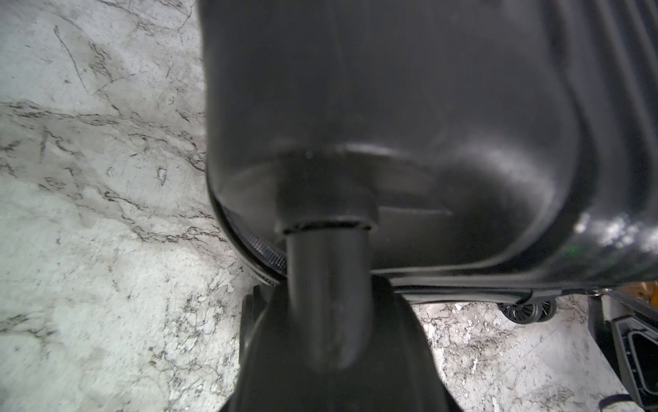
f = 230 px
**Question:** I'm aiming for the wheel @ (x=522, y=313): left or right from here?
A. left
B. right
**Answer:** B

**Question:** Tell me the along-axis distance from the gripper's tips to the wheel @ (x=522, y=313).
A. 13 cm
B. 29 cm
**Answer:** A

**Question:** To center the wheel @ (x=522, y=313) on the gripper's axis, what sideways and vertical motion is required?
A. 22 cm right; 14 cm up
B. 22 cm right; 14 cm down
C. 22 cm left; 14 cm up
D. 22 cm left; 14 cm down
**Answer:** B

